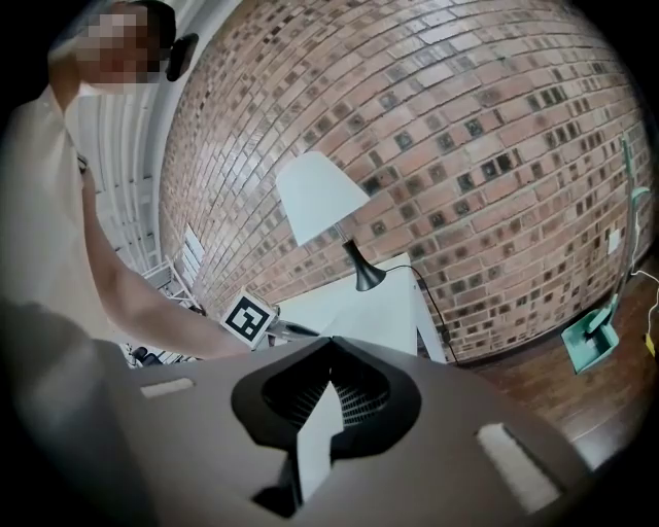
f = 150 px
d(the white shade near (319, 196), pixel (380, 366)) ... 29.9 centimeters
d(pixel (463, 257), pixel (402, 282)) ... 26.5 centimeters
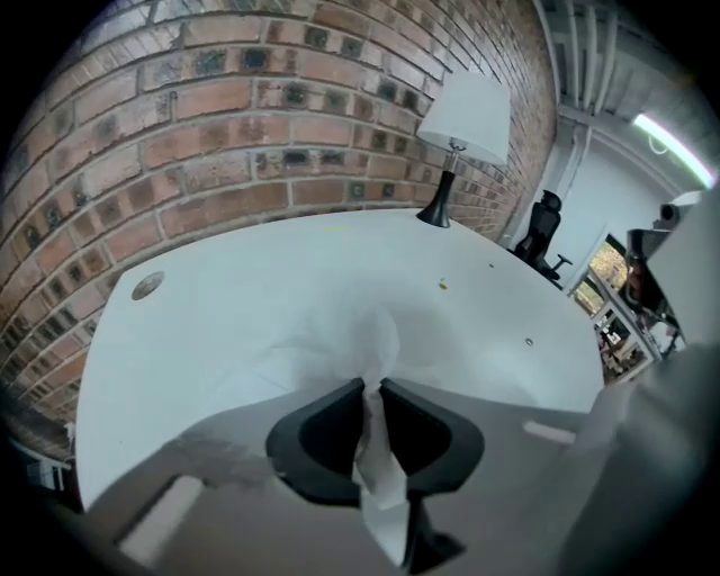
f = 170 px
d(the tissue near (342, 338), pixel (303, 205)) ... 30.3 centimeters
d(pixel (273, 324), pixel (392, 253)) ... 19.2 centimeters
